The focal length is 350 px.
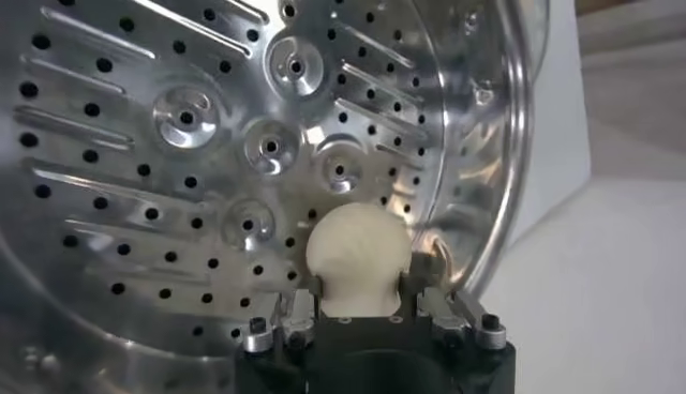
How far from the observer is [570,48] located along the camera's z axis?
567 mm

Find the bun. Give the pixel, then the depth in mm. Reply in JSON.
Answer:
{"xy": [359, 257], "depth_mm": 233}

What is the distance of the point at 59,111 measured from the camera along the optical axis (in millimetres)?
169

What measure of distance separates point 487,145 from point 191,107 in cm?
19.1

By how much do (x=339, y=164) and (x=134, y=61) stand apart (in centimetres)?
12.9

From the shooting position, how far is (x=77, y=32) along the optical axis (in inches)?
6.52

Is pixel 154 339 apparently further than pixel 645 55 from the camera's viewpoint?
No

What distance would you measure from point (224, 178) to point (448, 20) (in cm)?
18.0

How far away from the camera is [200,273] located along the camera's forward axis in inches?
8.38

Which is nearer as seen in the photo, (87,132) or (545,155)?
(87,132)

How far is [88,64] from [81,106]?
20 mm

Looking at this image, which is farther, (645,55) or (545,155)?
(645,55)

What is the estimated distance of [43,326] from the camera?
0.557 feet

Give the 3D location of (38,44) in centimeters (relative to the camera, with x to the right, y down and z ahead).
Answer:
(-14.1, -7.3, 16.0)

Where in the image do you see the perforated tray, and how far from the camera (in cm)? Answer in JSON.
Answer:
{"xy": [160, 161], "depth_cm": 19.3}

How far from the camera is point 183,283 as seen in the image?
20.9cm

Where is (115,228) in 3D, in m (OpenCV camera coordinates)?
(-0.124, 0.013, 0.188)

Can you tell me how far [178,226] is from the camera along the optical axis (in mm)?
203

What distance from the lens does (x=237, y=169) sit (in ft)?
0.695
